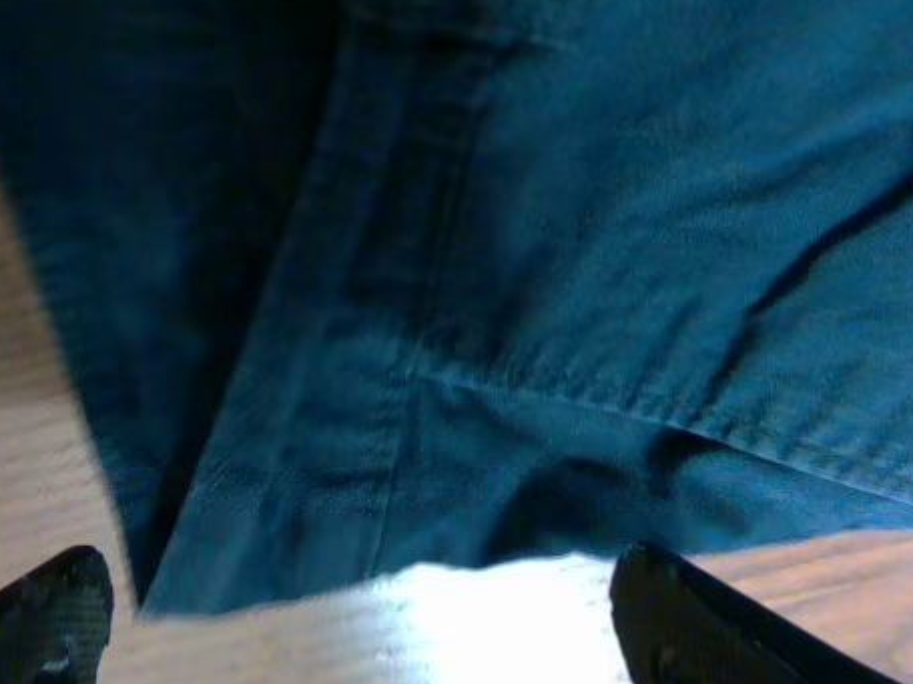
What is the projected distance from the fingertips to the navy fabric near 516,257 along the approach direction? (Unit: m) 0.047m.
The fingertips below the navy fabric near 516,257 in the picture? Yes.
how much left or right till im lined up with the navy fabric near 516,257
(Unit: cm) Right by 2.9cm.
